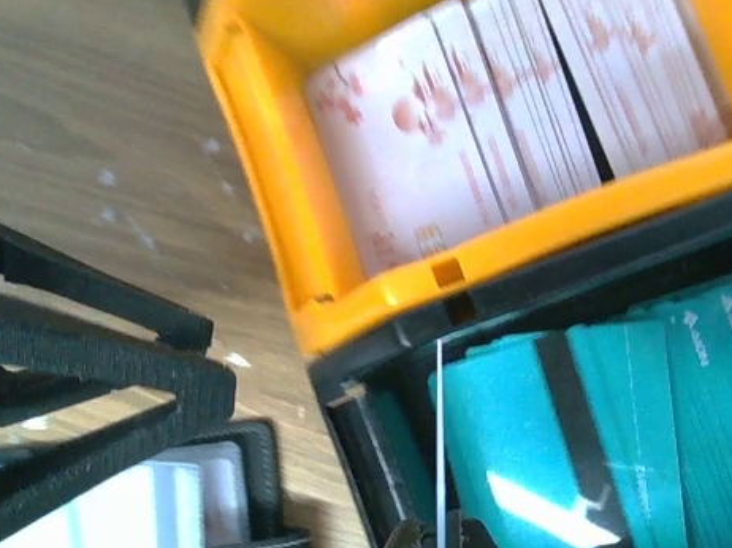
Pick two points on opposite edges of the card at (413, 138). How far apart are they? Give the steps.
Actual span ≈ 5.2 cm
Edge pixels: (331, 168), (465, 120)
Span in the image = √((465 - 331)² + (168 - 120)²) = 142 px
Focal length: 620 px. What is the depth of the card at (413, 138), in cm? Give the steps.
Distance from the camera = focal length × actual span / span in the image = 620 × 5.2 / 142 = 22.7 cm
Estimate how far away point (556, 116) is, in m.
0.211
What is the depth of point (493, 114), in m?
0.211
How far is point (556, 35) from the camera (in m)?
0.212
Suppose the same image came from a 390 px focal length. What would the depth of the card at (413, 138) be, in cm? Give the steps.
Distance from the camera = focal length × actual span / span in the image = 390 × 5.2 / 142 = 14.3 cm
